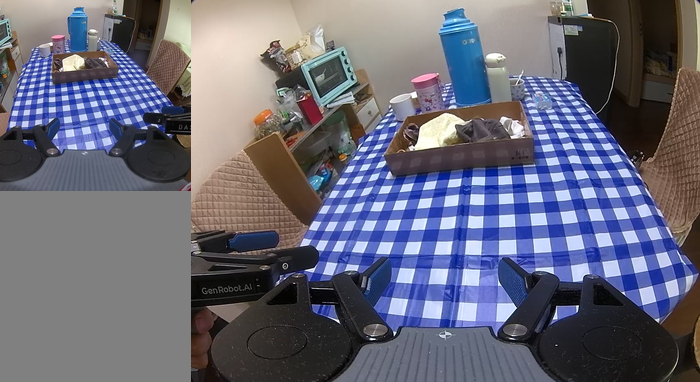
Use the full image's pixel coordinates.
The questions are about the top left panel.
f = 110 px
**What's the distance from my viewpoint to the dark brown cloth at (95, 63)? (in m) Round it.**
0.56 m, roughly.

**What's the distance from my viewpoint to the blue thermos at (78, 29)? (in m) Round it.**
0.63 m, roughly.

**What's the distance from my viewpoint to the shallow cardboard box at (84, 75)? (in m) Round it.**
0.52 m, roughly.

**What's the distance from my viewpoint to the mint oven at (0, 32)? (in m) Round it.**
0.72 m, roughly.

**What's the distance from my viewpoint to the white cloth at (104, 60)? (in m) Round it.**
0.59 m, roughly.

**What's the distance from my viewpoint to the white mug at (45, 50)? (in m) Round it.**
0.66 m, roughly.

